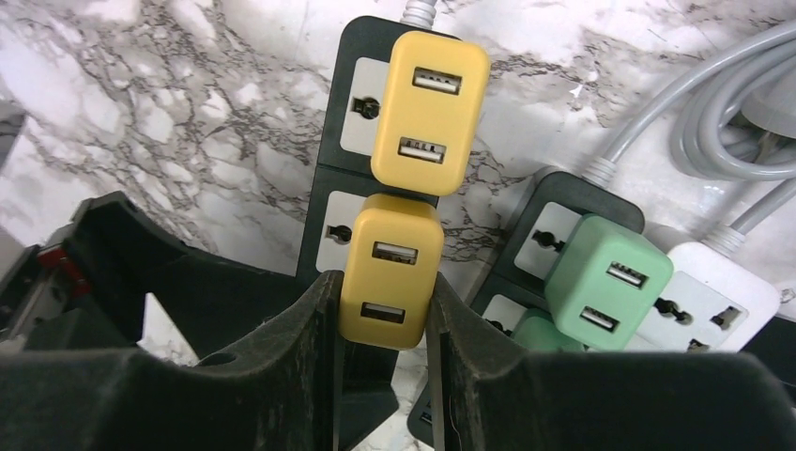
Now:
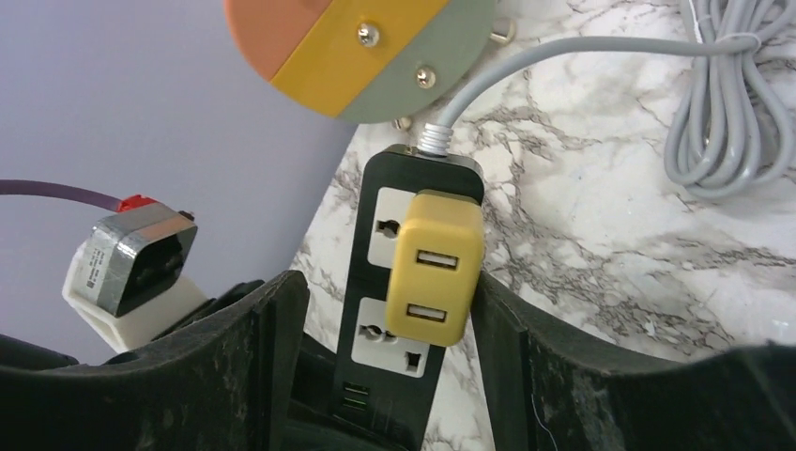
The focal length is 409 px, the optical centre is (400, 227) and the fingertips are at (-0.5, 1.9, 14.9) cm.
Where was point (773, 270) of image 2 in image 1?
[536, 80]
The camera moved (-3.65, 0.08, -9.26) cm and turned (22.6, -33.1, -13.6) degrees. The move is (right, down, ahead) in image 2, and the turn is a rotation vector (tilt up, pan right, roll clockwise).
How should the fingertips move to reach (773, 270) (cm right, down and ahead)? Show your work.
Same point in image 1: (536, 80)
Lens distortion: small
With the camera's turn undone = (536, 80) rotated by (-22.6, 33.1, 13.6) degrees = (921, 310)
Shift in x = 921 − 773 = 148 px
Pixels from centre = 921 − 400 = 521 px
Depth = (focal length × move right − pixels from centre × move ahead) ÷ shift = (409 × (-3.65) − 521 × (-9.26)) ÷ 148 = (-1492.85 − (-4824.46)) ÷ 148 = 3331.61 ÷ 148 = 22.5 cm
Right of the camera ≈ 20.8 cm
Down from the camera ≈ 2.4 cm
Offset = (right, down, depth) − fingertips = (20.8, 2.4, 22.5) − (-0.5, 1.9, 14.9) = (21.3, 0.5, 7.6) cm
Would the fingertips close on that exact spot? no
